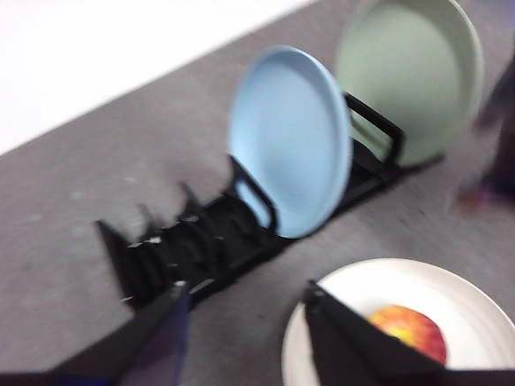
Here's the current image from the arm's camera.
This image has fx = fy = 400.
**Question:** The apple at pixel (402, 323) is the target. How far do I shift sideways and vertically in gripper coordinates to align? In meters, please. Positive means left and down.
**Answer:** (-0.126, 0.126)

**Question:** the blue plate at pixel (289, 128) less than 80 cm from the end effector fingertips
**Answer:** yes

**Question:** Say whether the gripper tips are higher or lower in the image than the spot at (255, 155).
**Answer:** lower

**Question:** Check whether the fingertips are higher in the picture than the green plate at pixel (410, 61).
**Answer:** no

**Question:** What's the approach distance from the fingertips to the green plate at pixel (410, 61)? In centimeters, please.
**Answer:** 38.3

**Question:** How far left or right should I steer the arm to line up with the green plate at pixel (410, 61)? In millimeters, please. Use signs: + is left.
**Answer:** -188

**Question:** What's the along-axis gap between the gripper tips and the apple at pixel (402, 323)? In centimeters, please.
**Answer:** 16.0

